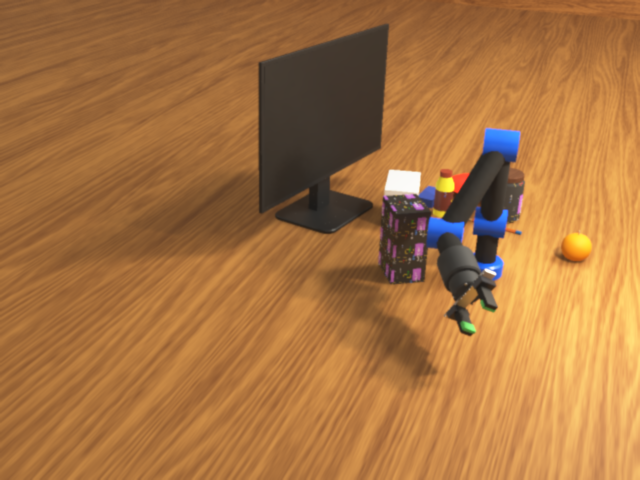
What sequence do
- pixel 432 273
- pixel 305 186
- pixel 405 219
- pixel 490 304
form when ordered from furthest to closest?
pixel 305 186
pixel 432 273
pixel 405 219
pixel 490 304

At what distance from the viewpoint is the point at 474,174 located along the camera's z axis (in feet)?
4.929

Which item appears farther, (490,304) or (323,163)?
(323,163)

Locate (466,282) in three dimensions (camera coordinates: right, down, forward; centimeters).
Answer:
(25.3, 7.3, 137.0)

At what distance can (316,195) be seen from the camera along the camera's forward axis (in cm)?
191.8

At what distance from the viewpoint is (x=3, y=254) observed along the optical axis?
1.705m

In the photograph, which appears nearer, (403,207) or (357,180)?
(403,207)

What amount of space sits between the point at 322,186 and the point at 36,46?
6.886 ft

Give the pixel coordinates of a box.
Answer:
(404,238)

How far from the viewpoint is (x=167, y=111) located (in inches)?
104.85

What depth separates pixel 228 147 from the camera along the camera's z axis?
2359 millimetres

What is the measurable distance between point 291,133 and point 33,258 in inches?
24.18

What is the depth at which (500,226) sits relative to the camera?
1.606m

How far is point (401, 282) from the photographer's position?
1.638 m

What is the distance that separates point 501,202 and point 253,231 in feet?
1.910

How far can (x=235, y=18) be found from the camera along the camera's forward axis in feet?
13.671

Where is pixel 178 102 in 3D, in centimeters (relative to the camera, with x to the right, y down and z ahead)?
(-49.3, -47.9, 276.1)

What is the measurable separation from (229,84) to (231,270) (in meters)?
1.482
